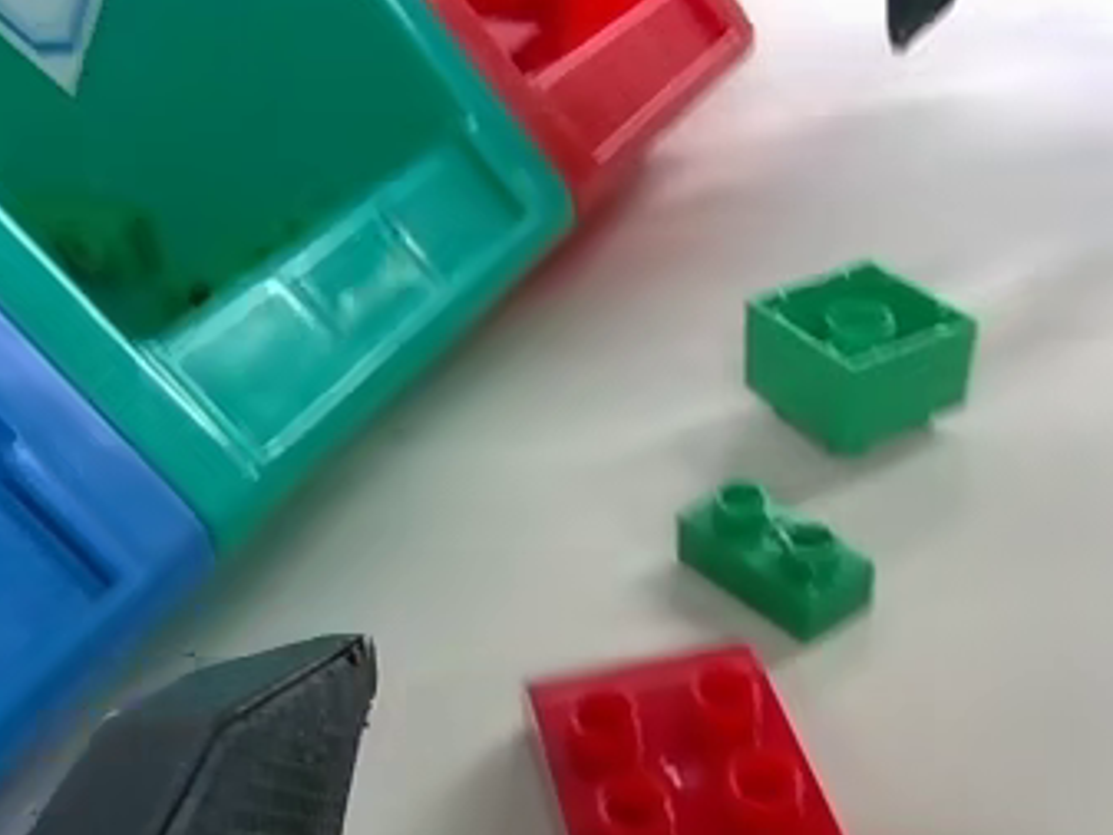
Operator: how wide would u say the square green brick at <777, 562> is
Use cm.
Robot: 1.6 cm
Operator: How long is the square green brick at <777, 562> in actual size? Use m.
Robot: 0.033 m
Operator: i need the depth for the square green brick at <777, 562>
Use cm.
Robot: 20.5 cm
